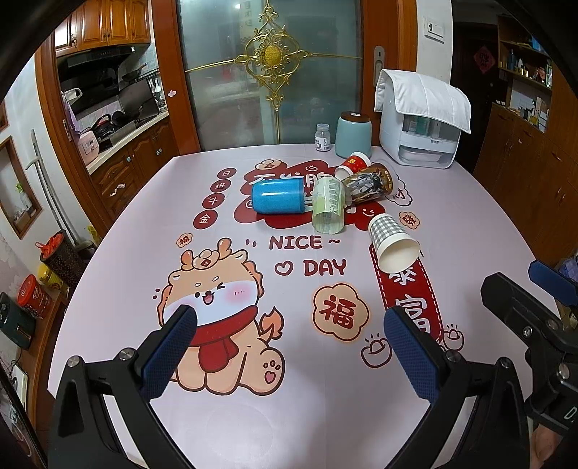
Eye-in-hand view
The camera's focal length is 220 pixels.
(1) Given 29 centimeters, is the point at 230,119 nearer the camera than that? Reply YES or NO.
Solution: NO
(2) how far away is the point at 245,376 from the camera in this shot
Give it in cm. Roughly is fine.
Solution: 24 centimeters
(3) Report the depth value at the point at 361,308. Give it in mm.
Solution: 301 millimeters
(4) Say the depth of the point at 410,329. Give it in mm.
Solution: 83 millimeters
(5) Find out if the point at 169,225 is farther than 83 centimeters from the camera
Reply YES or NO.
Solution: NO
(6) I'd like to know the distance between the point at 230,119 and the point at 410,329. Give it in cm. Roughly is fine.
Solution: 84 centimeters
